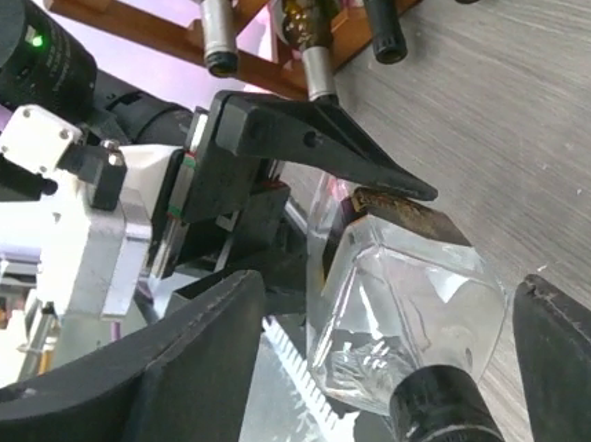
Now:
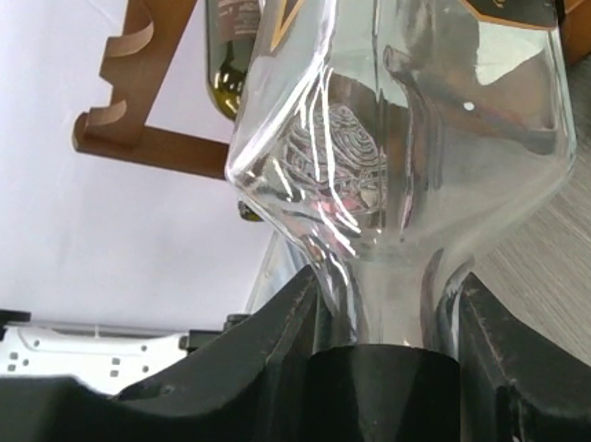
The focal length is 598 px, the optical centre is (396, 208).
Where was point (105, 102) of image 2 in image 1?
hidden
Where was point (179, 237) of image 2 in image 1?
hidden
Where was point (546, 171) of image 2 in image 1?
moved
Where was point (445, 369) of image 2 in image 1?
on the gripper
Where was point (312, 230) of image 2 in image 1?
moved
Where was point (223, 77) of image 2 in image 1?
out of view
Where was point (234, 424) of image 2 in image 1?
on the gripper
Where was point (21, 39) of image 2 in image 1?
out of view
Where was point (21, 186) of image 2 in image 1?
out of view
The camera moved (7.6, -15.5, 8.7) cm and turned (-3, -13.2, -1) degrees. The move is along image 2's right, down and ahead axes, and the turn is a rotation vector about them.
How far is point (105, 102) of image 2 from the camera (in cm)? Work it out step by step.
Match in image 1: hidden, so can't triangulate
Depth ≈ 66.3 cm
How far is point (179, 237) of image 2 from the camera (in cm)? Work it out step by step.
Match in image 1: hidden, so can't triangulate
Depth ≈ 78.9 cm
